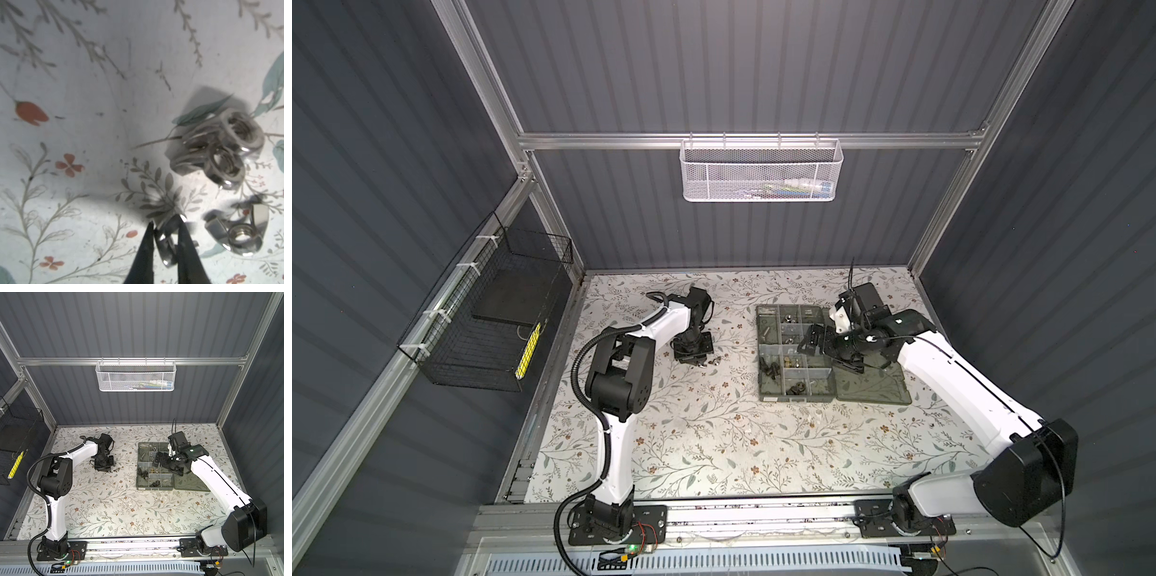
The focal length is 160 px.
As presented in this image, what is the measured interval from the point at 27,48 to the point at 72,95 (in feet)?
0.065

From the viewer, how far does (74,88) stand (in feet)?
0.226

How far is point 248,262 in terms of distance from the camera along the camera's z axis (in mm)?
117

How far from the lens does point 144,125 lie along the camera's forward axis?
0.074 metres

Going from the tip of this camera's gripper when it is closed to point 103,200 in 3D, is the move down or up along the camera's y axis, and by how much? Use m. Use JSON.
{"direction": "up", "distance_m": 0.021}

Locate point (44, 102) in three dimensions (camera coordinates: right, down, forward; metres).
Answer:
(-0.039, -0.015, 0.072)

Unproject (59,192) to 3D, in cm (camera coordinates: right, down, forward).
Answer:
(-4.2, 2.5, 9.1)

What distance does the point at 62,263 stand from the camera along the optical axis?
116 millimetres

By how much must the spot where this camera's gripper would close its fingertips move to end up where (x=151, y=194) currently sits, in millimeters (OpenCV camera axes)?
(-8, -24, -3)

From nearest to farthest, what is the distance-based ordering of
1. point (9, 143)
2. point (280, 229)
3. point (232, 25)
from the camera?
point (232, 25)
point (9, 143)
point (280, 229)

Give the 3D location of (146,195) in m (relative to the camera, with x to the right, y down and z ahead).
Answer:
(0.003, 0.028, 0.090)

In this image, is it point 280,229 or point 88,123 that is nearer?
point 88,123

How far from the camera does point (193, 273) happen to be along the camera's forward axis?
5.8cm

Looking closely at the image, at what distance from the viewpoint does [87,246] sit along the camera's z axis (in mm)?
109

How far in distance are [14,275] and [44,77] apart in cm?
12.8

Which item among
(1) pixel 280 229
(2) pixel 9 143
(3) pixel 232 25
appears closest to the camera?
(3) pixel 232 25

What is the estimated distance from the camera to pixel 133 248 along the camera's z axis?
0.359 feet

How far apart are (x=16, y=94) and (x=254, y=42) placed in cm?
9.6

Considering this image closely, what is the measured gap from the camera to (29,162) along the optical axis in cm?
8.4

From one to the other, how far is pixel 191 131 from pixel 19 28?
0.236 feet

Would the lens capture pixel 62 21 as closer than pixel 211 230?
Yes

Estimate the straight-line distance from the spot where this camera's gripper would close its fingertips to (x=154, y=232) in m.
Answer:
0.007

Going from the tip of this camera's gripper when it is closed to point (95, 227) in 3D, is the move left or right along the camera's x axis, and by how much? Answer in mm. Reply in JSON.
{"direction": "left", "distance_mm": 41}

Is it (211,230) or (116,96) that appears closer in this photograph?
(116,96)

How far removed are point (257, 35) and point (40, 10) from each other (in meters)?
0.078

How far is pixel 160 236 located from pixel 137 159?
49 mm

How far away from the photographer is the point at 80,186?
8.9cm
